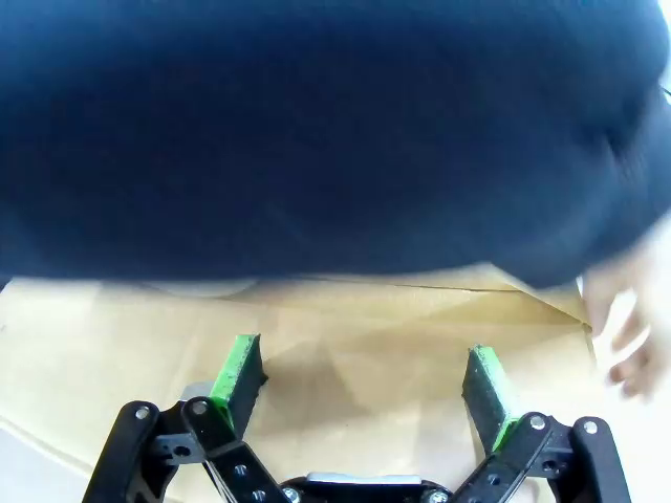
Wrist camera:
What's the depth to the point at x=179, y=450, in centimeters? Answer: 9.5 centimeters
